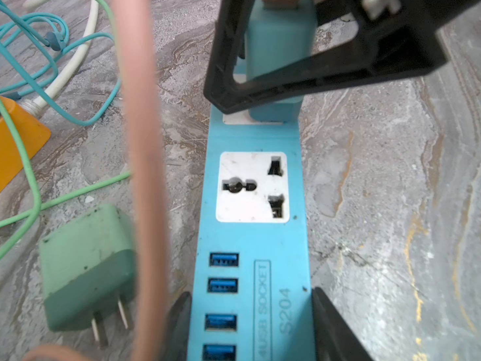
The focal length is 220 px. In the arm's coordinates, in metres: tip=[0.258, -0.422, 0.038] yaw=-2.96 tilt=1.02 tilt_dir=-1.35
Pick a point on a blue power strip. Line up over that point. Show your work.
Blue power strip: pixel (278, 245)
Spot straight below the gripper: (251, 298)
Error right in the image: about 0.013 m
Error up in the image: about 0.017 m
Image right, in the arm's axes = (cos(yaw), sin(yaw)) = (cos(-2.96), sin(-2.96)) = (-0.984, -0.181)
Image up, in the arm's axes = (-sin(yaw), cos(yaw)) = (0.181, -0.984)
Move = error right * image right + error up * image up = 0.013 * (-0.984, -0.181) + 0.017 * (0.181, -0.984) = (-0.010, -0.019) m
Goal = tip + move = (0.258, -0.422) + (-0.010, -0.019) = (0.248, -0.441) m
Length of the move = sqrt((-0.010)^2 + (-0.019)^2) = 0.021 m
Lined up before the move (within 0.02 m)? 0.021 >= 0.02, so no
